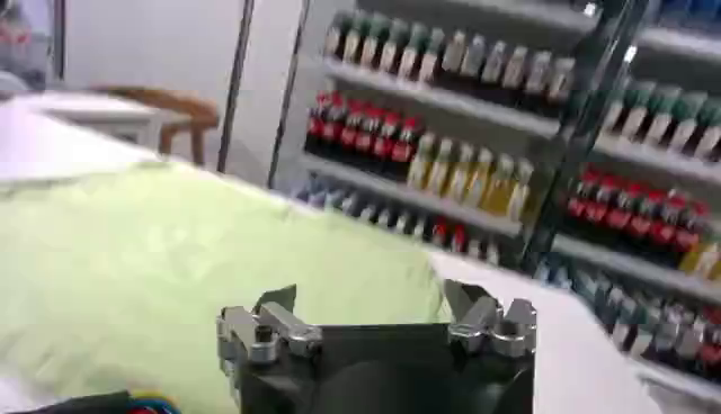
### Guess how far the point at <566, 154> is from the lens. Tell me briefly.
Roughly 1145 mm.

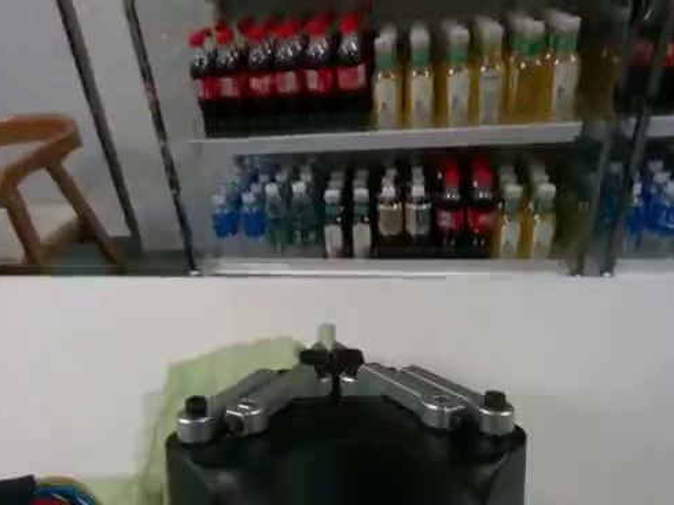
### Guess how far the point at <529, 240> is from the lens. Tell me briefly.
Roughly 1111 mm.

